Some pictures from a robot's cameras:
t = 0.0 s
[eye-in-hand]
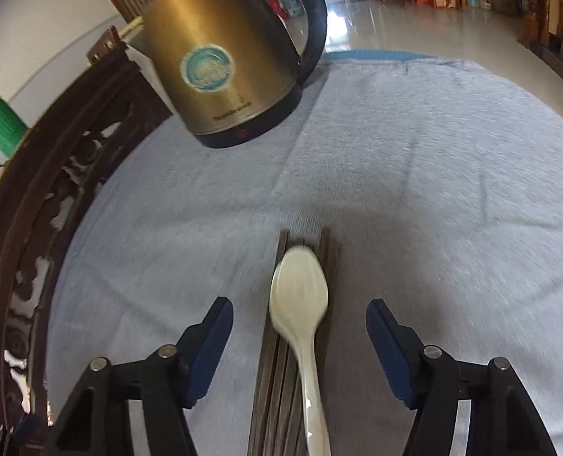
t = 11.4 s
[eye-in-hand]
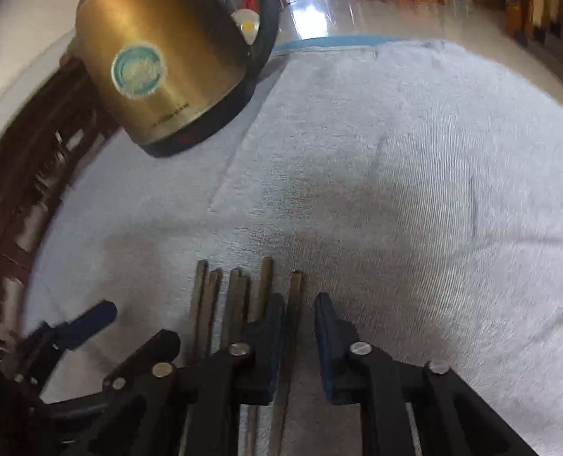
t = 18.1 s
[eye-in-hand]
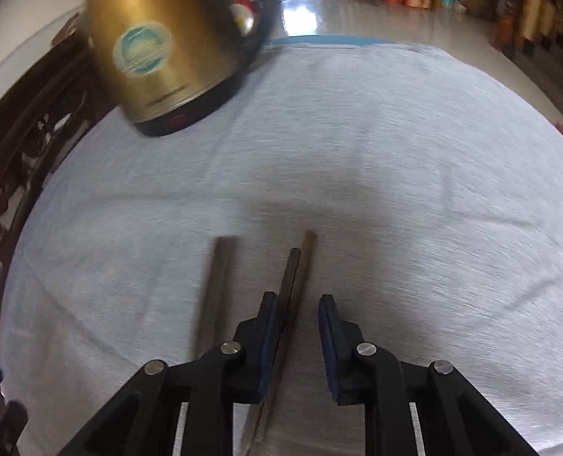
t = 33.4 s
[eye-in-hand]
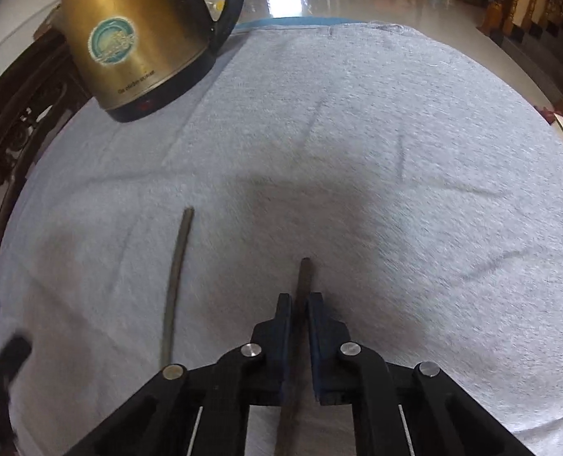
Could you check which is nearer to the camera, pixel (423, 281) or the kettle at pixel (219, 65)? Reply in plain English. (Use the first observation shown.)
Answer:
When pixel (423, 281) and the kettle at pixel (219, 65) are compared by distance to the camera, the closer is pixel (423, 281).
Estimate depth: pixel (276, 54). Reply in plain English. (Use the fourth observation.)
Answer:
Pixel (276, 54) appears at a camera distance of 0.220 metres.
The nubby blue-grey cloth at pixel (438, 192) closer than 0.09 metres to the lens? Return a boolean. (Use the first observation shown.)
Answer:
false
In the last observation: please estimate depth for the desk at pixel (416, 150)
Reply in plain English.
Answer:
The desk at pixel (416, 150) appears at a camera distance of 0.147 metres.
